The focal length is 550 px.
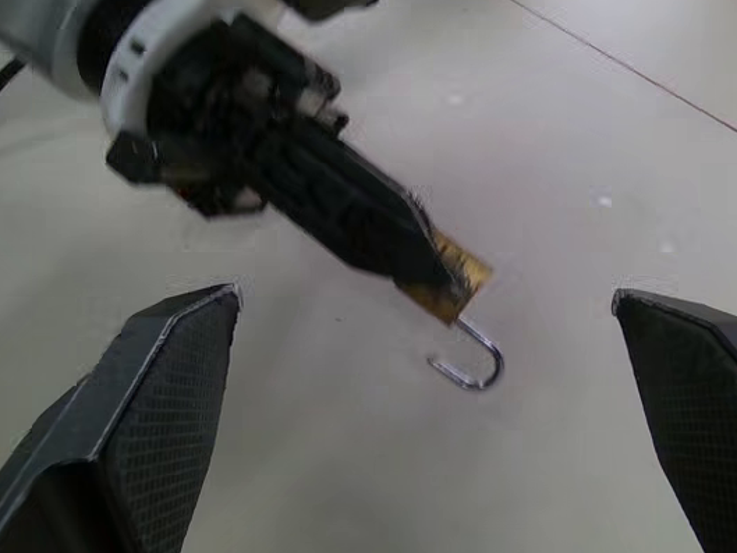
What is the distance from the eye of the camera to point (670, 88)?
259 mm

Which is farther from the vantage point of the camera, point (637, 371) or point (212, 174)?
point (212, 174)

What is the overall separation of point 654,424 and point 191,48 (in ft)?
0.440

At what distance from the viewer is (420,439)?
160mm

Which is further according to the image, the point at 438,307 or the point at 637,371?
the point at 438,307

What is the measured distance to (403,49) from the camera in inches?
10.33

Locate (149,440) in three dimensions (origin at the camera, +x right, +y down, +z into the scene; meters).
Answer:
(-0.026, 0.020, 0.066)

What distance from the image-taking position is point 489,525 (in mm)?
150

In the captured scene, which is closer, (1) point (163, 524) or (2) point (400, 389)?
(1) point (163, 524)

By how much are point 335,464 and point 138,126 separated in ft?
0.351

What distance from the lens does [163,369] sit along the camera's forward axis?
70 mm

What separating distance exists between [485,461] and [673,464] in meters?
0.081

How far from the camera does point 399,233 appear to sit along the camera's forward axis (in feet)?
0.488

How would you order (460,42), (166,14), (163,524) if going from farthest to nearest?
(460,42) → (166,14) → (163,524)

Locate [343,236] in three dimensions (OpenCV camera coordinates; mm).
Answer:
(-7, -11, 154)

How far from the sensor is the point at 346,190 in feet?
0.494

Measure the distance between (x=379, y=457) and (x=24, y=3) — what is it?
0.512 feet

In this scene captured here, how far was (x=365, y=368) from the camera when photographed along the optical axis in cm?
16.5

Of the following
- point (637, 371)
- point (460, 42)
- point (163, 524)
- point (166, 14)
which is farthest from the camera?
point (460, 42)

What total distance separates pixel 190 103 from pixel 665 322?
119 millimetres

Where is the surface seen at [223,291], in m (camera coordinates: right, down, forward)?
(-0.025, 0.003, 0.098)

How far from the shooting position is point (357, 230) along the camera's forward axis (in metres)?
0.152
